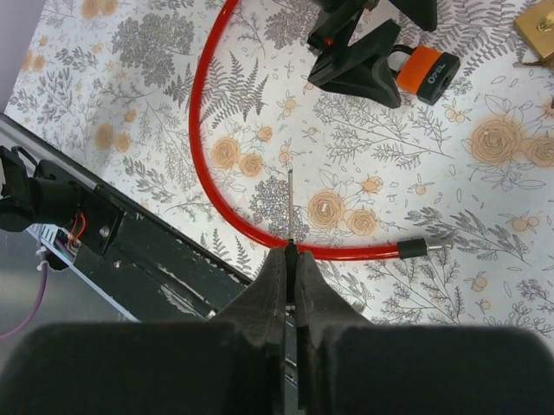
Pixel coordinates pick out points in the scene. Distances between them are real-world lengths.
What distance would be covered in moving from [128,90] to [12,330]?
419 mm

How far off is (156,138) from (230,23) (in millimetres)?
177

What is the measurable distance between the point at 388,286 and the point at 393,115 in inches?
6.71

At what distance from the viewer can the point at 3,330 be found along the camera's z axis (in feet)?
2.02

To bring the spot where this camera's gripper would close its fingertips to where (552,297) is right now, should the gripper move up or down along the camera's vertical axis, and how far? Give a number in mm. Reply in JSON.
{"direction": "down", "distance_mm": 56}

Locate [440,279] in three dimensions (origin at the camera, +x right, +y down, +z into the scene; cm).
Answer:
(15.1, 6.7, 33.8)

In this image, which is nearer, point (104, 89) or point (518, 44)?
point (518, 44)

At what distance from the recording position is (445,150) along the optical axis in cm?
34.7

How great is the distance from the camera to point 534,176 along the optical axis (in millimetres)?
312

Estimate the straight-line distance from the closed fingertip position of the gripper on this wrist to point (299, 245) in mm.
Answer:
252

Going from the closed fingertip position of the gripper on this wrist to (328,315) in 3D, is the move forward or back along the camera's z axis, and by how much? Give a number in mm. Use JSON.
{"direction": "back", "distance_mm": 67}

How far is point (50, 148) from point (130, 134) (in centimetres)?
17.2

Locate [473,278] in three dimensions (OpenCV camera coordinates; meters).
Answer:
(0.176, 0.064, 0.326)

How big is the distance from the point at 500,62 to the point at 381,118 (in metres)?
0.12

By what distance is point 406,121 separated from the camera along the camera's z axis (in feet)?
1.20

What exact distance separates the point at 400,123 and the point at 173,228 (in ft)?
0.99

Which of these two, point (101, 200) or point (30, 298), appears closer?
point (101, 200)

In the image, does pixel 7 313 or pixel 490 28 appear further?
pixel 7 313

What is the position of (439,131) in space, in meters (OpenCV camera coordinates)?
(0.155, -0.072, 0.350)

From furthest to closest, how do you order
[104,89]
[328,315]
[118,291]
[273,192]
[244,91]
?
[104,89] → [118,291] → [244,91] → [273,192] → [328,315]

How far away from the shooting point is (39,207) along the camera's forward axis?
1.625 ft

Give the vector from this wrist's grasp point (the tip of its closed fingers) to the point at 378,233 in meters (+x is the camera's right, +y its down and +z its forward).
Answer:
(0.095, 0.006, 0.218)

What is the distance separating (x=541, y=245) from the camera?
1.001 ft

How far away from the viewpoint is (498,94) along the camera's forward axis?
1.084 feet

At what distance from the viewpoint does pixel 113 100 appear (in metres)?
0.55

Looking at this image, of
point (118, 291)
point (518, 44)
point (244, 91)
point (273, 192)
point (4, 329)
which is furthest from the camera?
point (4, 329)

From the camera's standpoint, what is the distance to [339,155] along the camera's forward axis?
0.39m
